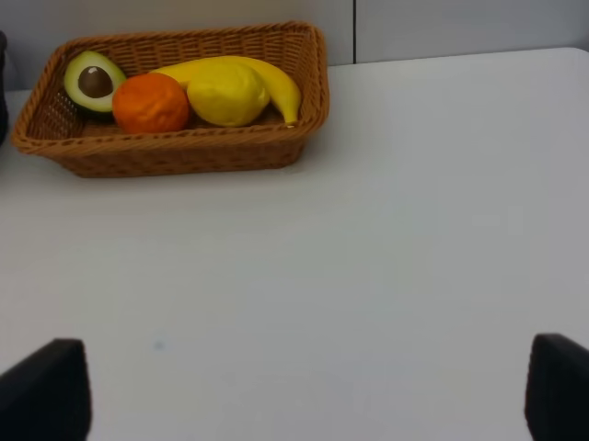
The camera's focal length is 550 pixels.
**If you measured the fruit basket at pixel column 51, row 129 with a tape, what would you get along its longest side (cm)?**
~29.6 centimetres

